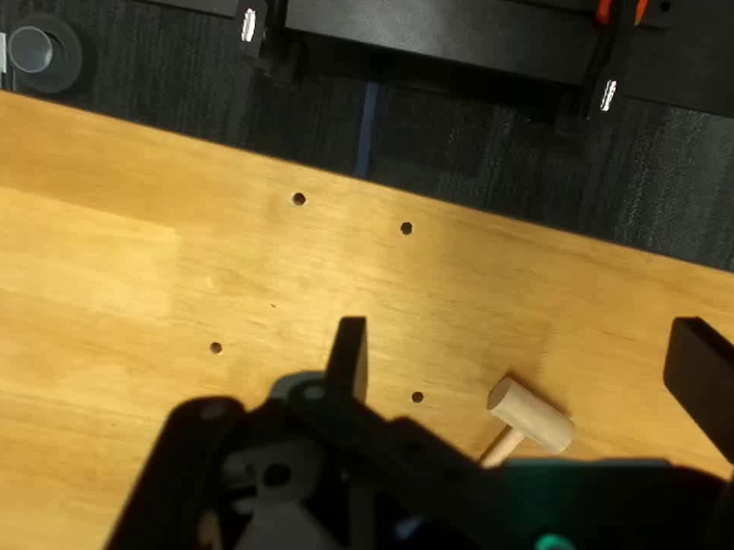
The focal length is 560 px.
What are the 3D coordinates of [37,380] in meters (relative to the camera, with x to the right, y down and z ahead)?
(-0.259, 0.084, 0.469)

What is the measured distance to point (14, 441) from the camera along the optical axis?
483 mm

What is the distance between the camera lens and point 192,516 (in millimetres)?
84

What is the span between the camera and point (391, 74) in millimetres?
1095

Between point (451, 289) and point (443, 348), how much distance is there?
47 mm

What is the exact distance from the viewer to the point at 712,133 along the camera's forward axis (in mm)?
1087

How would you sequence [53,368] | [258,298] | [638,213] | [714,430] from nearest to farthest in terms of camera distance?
[714,430]
[258,298]
[53,368]
[638,213]

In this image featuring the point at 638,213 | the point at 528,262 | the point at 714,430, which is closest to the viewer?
the point at 714,430

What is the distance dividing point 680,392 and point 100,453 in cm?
46.2

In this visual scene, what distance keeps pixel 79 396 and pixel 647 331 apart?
0.44 meters

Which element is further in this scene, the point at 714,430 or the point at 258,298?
the point at 258,298

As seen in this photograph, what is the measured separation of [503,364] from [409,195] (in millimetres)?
146

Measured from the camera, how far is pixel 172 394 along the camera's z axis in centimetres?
45.8

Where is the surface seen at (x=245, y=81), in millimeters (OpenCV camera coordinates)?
(-248, -399, 1182)

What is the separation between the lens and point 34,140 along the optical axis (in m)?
0.43

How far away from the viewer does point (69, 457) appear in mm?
481

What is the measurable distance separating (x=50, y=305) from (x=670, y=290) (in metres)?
0.47

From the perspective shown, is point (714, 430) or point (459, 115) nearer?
point (714, 430)

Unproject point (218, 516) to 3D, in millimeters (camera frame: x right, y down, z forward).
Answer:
(-23, 37, 89)

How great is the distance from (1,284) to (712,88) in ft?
1.76

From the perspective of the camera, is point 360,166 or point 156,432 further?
point 360,166

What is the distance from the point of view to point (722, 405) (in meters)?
0.13

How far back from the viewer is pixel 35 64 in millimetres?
1094
